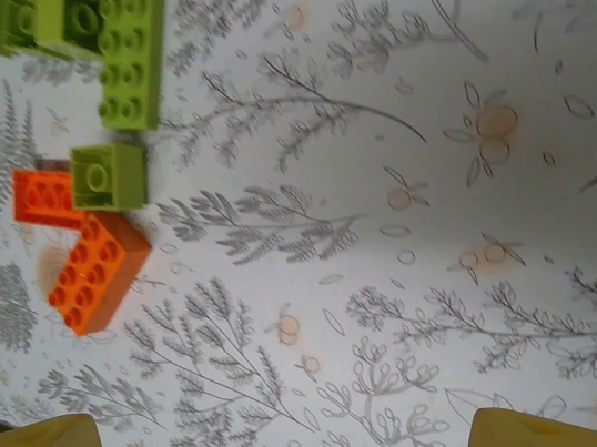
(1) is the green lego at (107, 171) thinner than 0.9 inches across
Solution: No.
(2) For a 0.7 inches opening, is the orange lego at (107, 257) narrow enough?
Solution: No.
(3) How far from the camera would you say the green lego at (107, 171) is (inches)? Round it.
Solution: Approximately 8 inches.
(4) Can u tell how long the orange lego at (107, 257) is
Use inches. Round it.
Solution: Approximately 3 inches.
